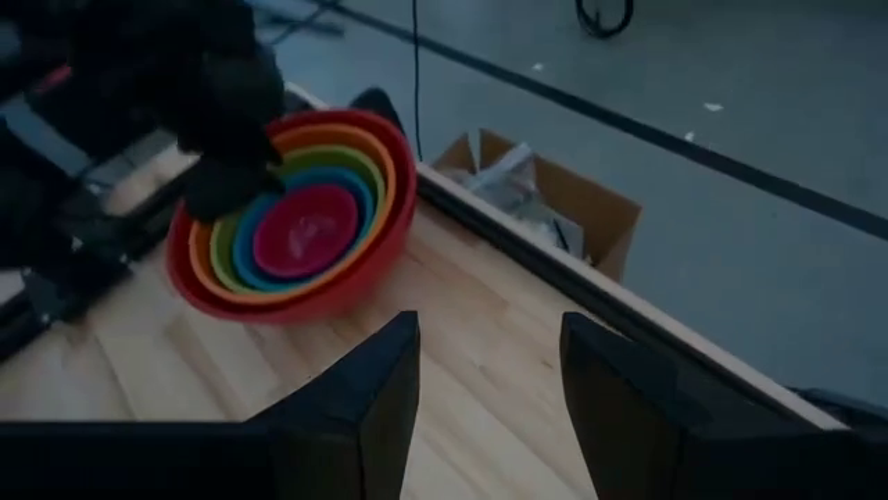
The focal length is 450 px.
To back off from the blue bowl at (337,175), should the gripper slide right or left? Return JSON.
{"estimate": "right"}
Robot gripper question: is the red bowl at (340,293) within 20 cm of the fingertips in a straight line? Return JSON.
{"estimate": false}
If the gripper were moved 27 cm forward, would its fingertips pass beyond the blue bowl at (337,175)? Return JSON.
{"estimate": false}
Answer down or up: on screen, which way is the red bowl at (340,293) from the blue bowl at (337,175)? Return JSON.
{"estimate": "down"}
